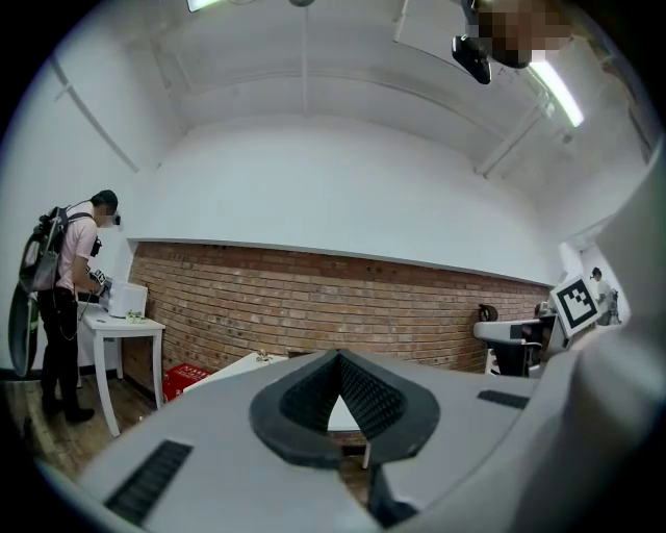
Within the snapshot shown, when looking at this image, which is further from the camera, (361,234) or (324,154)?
(324,154)

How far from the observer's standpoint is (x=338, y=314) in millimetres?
977

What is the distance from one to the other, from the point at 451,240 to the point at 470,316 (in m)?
0.666

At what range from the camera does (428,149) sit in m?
1.375

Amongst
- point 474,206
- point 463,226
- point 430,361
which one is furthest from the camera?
point 474,206

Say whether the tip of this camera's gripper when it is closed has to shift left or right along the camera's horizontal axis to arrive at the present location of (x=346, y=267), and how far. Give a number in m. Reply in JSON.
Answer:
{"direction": "right", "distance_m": 0.073}

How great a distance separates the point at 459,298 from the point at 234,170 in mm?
2157

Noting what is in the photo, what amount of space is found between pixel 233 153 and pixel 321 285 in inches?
57.99

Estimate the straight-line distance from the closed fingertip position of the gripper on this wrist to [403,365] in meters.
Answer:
0.046

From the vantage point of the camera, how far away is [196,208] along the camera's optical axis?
3.111 ft

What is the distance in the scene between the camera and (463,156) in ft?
4.844

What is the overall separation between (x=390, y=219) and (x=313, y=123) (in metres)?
1.374

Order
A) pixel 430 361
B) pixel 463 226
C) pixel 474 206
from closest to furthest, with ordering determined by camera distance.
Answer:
pixel 430 361 → pixel 463 226 → pixel 474 206

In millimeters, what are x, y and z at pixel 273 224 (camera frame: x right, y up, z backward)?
(-396, 283, -959)

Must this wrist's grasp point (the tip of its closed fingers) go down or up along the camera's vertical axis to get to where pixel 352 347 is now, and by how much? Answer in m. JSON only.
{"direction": "down", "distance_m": 0.449}

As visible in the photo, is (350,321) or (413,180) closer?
(350,321)

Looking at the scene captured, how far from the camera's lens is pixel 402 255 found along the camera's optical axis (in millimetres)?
975

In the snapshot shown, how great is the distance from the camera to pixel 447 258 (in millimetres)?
1007

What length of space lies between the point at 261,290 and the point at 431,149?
2253 millimetres

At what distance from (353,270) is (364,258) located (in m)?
0.121

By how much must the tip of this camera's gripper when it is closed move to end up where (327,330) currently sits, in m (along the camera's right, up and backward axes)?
(-0.052, -0.341, -0.834)

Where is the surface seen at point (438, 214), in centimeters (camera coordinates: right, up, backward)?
(84.9, 43.2, -110.5)

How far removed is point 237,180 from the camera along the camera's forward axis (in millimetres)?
1040

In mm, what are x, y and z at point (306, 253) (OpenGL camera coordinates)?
(-193, 100, -1073)

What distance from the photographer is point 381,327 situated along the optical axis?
3.196ft

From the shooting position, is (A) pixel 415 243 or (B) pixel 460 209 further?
(B) pixel 460 209

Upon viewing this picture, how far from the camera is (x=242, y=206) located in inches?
38.54
